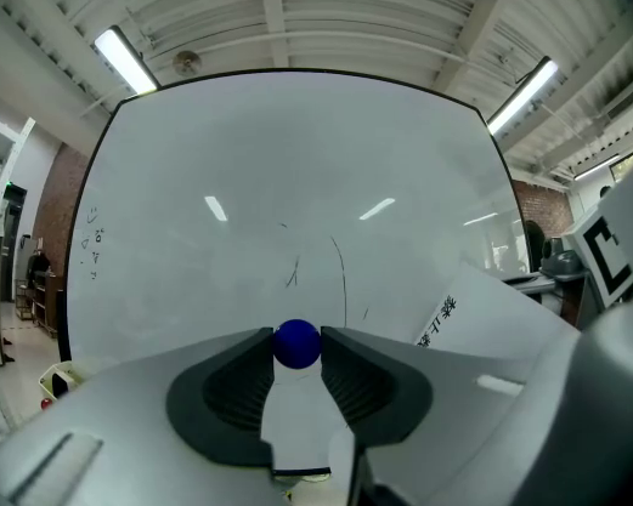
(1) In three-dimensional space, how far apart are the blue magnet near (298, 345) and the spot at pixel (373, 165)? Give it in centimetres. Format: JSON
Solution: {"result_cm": 32.5}
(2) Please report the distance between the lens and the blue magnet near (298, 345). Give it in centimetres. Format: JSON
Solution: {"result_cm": 9.8}
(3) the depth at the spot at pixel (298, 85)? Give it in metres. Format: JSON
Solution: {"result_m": 0.321}
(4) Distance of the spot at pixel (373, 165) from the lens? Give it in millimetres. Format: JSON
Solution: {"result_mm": 314}
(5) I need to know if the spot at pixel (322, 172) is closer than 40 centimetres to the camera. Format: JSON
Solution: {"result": true}
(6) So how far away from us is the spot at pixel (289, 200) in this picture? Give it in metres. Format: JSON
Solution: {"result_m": 0.282}
